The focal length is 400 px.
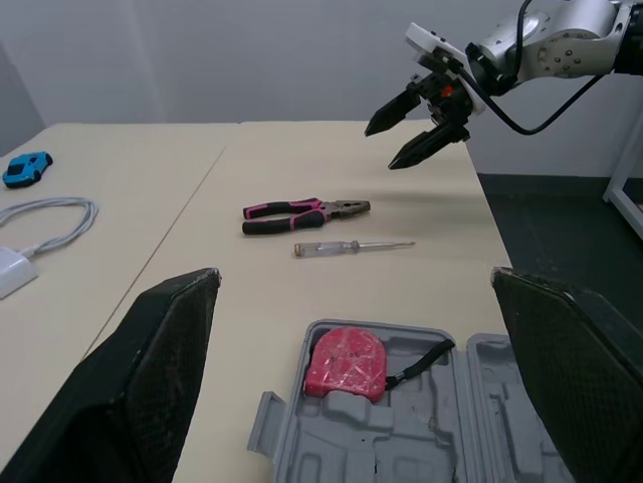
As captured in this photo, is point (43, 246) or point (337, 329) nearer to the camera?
point (337, 329)

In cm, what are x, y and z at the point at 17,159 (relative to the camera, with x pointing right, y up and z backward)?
(-48.0, 13.2, -61.1)

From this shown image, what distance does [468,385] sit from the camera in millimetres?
281

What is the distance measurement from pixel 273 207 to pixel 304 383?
25.2 centimetres

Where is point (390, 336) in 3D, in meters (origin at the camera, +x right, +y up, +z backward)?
(0.053, -0.075, -0.320)

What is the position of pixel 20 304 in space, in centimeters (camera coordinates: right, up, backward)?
(-30.7, -6.1, -39.5)

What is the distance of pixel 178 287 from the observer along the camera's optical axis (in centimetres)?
8.0

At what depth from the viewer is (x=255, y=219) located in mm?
490

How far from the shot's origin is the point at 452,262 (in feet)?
1.35

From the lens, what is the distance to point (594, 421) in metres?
0.07

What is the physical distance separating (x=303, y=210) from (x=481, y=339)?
0.854ft

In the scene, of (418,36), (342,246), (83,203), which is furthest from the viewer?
(83,203)

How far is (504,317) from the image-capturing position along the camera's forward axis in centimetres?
9.9

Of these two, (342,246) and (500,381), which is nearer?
(500,381)

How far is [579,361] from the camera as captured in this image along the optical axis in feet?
0.23

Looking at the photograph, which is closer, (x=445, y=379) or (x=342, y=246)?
(x=445, y=379)

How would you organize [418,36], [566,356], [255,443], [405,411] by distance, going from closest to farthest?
[566,356] < [255,443] < [405,411] < [418,36]

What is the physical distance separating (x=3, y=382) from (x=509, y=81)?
0.54 meters

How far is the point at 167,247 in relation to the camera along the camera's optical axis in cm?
45.7

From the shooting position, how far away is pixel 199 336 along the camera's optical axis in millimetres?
84

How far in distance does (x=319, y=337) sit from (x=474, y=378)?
0.403ft

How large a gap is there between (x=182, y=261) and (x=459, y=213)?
327 mm

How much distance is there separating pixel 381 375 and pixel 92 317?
0.28 meters
